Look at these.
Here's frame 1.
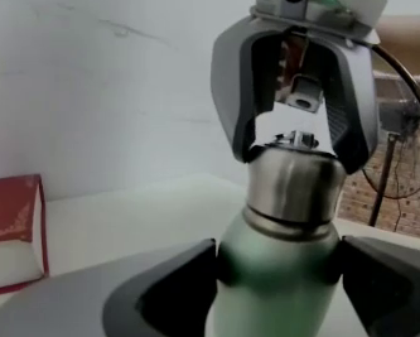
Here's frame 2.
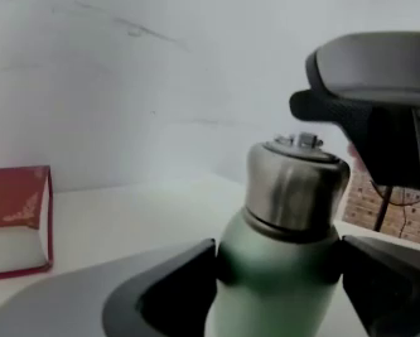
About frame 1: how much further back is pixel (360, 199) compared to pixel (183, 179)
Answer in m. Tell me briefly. About 0.663 metres further away.
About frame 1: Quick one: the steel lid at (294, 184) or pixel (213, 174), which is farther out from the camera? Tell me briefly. Pixel (213, 174) is deeper.
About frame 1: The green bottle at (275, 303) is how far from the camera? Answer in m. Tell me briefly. I'd estimate 0.090 metres.
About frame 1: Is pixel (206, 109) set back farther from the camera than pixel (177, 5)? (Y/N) Y
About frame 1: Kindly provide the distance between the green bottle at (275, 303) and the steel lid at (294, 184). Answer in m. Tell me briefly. About 0.068 metres apart.
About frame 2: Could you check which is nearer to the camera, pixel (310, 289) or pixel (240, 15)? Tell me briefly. Pixel (310, 289) is closest.
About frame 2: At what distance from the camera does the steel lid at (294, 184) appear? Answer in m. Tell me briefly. Roughly 0.078 metres.
